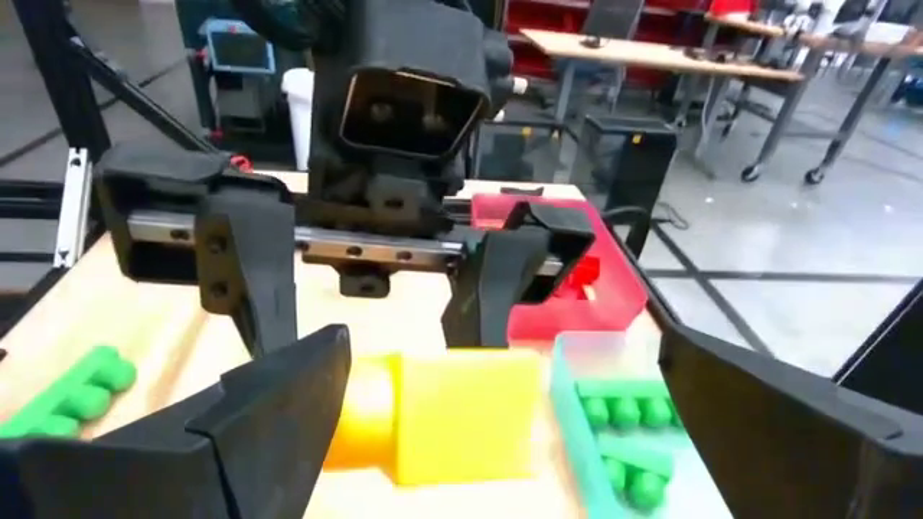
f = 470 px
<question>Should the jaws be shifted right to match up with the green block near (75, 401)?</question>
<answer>No.</answer>
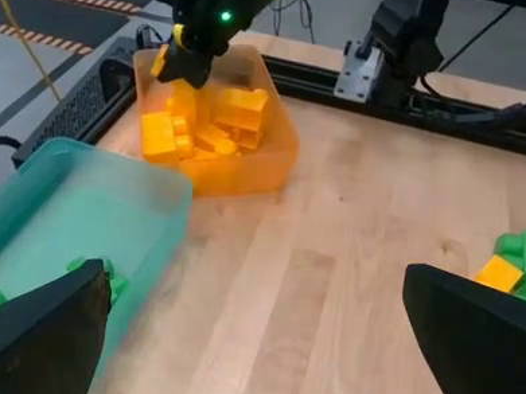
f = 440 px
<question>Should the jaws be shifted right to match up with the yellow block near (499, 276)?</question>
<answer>Yes.</answer>
